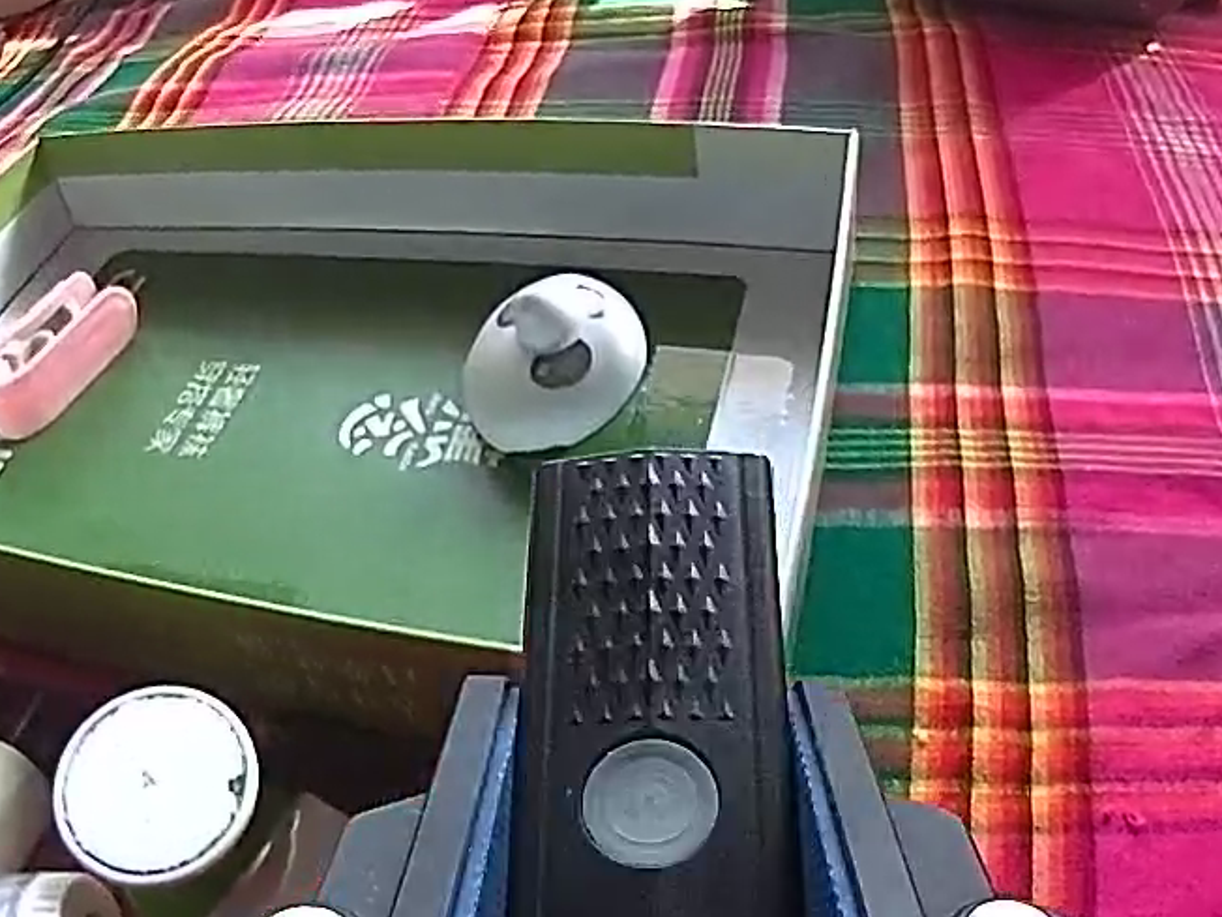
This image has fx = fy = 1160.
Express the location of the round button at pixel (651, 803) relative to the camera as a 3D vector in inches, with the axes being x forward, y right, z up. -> (4.2, 0.0, -1.4)
